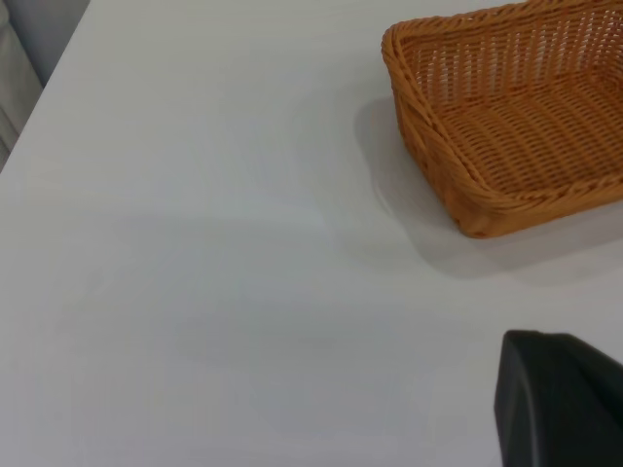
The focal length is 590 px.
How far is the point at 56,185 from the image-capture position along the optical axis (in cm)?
49.6

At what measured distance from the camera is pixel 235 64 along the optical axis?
588 mm

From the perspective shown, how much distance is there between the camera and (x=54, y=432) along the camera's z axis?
1.272 feet

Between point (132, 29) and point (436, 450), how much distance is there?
49.1cm

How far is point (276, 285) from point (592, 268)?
0.824ft

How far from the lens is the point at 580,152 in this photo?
52.6 centimetres

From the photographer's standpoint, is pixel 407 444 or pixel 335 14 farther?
pixel 335 14

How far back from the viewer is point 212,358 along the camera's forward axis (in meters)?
0.420

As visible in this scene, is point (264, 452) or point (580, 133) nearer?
point (264, 452)

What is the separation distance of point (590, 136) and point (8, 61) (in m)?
0.698

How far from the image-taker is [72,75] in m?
0.570

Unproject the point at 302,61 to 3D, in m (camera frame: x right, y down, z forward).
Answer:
(-0.016, -0.178, 0.595)

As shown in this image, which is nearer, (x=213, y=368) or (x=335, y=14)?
(x=213, y=368)

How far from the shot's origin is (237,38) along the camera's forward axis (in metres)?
0.609

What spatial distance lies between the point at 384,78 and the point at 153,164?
238 millimetres

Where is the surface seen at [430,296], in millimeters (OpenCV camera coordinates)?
(86, 43, 457)

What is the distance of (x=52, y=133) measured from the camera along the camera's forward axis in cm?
52.7

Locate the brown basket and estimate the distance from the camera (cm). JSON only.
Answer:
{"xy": [515, 116], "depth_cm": 54.8}
